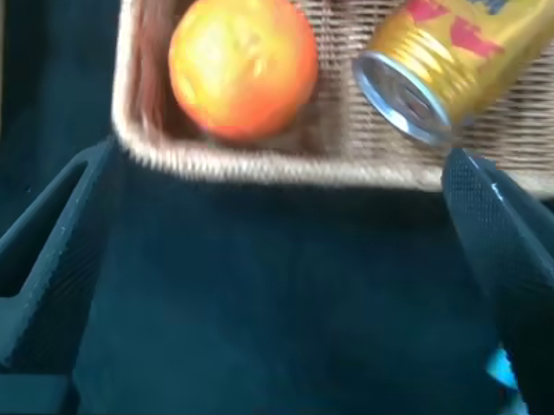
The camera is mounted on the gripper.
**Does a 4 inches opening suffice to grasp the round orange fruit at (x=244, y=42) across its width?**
Yes

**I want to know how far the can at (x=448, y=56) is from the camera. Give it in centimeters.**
About 18.8 centimeters

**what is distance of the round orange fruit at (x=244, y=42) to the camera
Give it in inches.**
About 7.3 inches

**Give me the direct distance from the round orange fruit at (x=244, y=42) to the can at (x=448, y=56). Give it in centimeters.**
About 8.6 centimeters

